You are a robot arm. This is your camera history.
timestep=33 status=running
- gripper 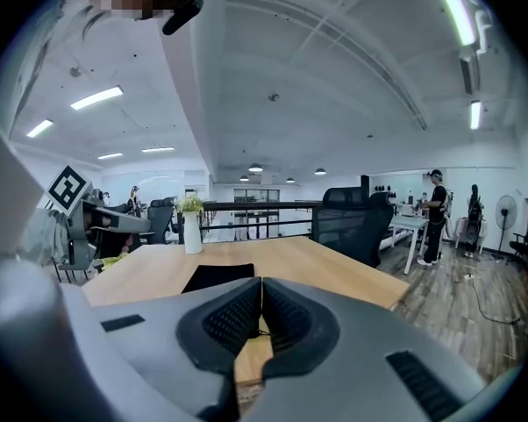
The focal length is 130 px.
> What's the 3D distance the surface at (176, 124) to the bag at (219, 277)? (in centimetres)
Approx. 474.5 centimetres
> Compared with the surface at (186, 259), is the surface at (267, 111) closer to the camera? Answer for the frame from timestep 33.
Nope
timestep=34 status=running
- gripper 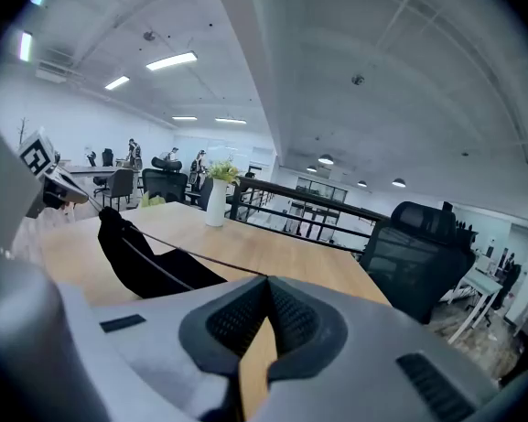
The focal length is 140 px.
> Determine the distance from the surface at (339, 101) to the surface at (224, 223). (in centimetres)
Approx. 375.4 centimetres
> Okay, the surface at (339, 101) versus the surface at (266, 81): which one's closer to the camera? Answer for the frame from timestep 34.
The surface at (266, 81)
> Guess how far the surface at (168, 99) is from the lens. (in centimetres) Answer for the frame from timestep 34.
Approx. 360.5 centimetres
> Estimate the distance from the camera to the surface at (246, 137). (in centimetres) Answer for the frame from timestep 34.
Approx. 505.9 centimetres
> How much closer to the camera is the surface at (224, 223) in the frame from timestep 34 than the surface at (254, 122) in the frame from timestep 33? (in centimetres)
271.0 centimetres
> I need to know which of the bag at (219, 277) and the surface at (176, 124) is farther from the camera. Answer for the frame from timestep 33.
The surface at (176, 124)
